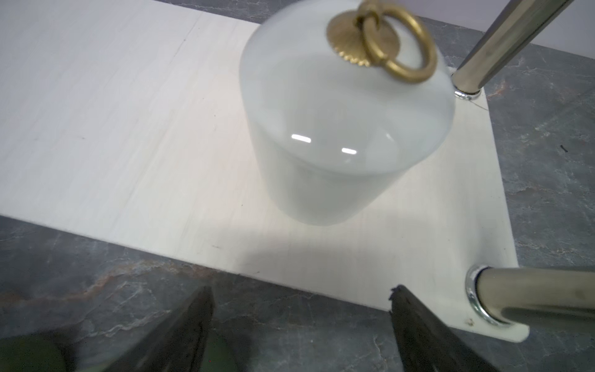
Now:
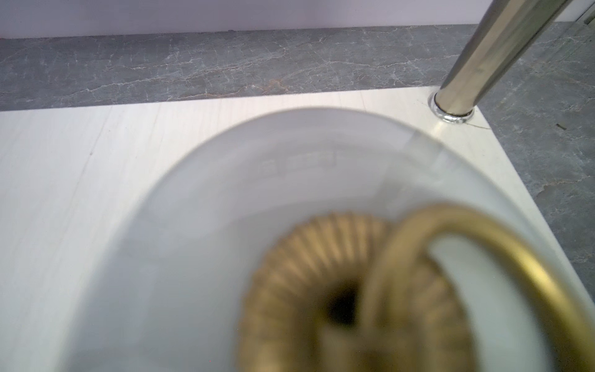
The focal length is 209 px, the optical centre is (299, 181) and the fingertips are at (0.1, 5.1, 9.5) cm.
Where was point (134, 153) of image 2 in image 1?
[215, 47]
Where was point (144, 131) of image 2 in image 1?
[223, 35]
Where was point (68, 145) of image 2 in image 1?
[170, 30]
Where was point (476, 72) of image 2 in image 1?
[487, 55]
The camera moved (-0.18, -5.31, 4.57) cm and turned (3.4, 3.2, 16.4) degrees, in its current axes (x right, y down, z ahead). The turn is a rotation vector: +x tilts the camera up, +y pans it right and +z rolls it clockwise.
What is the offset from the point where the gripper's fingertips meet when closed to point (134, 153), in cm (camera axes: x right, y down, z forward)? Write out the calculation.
In image 1: (215, 47)
Lens distortion: small, but non-square pixels can throw off triangulation
Depth ≈ 13.4 cm
Right of the camera = (x - centre x) × depth / focal length = (134 - 299) × 13.4 / 209 = -10.6 cm
Down from the camera = (y - centre y) × depth / focal length = (153 - 181) × 13.4 / 209 = -1.8 cm
From the fingertips = (right, down, depth) - fingertips = (-10.6, -1.8, 13.4) - (0.1, 5.1, 9.5) = (-10.7, -6.9, 3.9) cm
Is that point where the fingertips would close? no
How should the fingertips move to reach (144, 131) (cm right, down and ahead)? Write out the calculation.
In image 1: (223, 35)
Lens distortion: small, but non-square pixels can throw off triangulation
Depth ≈ 14.2 cm
Right of the camera ≈ -10.6 cm
Down from the camera ≈ -3.1 cm
From the fingertips = (right, down, depth) - fingertips = (-10.6, -3.1, 14.2) - (0.1, 5.1, 9.5) = (-10.7, -8.2, 4.7) cm
Is that point where the fingertips would close? no
